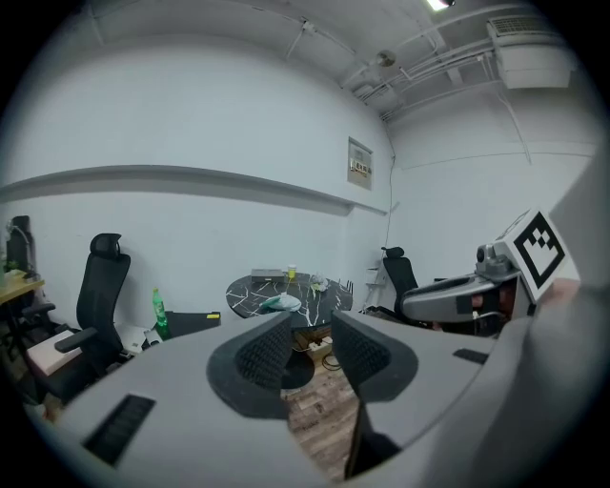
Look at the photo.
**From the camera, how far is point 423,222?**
The depth is 150.0 cm.

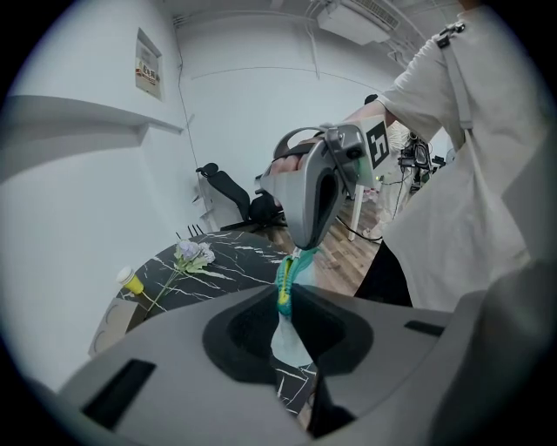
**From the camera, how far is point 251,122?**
The depth is 135.8 cm.

